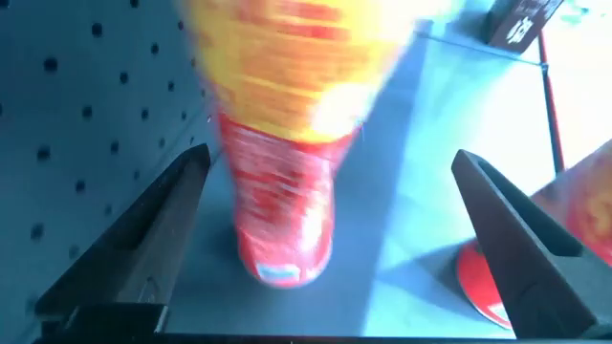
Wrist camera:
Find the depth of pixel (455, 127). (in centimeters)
Approx. 31.5 centimeters.
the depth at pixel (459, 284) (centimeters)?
Approx. 22.3 centimeters.
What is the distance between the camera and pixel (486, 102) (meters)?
Approx. 0.341 meters.
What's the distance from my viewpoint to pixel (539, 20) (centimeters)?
Approx. 35.6 centimeters.
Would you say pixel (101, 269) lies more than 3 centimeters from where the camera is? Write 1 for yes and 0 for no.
1
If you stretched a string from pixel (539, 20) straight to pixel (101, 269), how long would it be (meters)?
Approx. 0.468 meters.
